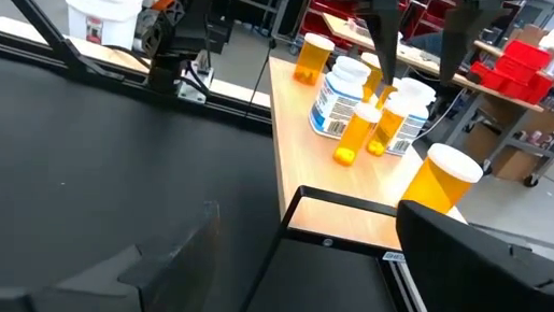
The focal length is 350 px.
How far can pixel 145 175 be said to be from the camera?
1.516 ft

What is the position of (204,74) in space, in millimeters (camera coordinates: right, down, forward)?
(-154, -173, 741)

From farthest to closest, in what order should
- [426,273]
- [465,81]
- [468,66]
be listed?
[468,66] → [465,81] → [426,273]

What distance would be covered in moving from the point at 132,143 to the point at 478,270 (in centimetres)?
50.5

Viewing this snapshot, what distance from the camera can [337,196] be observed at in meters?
0.247

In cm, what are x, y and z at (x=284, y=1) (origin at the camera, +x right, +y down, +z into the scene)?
(8.5, -176.5, 395.8)

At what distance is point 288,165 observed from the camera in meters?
0.325

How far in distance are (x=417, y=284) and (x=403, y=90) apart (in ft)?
1.121

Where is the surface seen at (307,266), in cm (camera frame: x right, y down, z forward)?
(3.7, 13.6, 43.0)

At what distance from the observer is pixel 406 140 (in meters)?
0.409

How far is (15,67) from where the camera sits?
555 mm

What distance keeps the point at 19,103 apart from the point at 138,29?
230.5 cm

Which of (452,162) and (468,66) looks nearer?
(452,162)

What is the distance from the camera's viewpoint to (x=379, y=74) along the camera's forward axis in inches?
19.14

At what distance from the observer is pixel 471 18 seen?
306mm

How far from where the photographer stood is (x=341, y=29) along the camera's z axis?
2.490 metres

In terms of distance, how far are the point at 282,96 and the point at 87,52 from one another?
441 millimetres

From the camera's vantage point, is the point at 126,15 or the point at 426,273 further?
the point at 126,15

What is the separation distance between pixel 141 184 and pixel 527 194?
12.131ft

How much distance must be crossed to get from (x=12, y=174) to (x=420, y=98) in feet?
1.545

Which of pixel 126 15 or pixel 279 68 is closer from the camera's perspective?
pixel 279 68

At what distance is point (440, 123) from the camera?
11.030 ft

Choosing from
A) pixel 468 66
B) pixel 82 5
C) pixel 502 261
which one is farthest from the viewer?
pixel 468 66
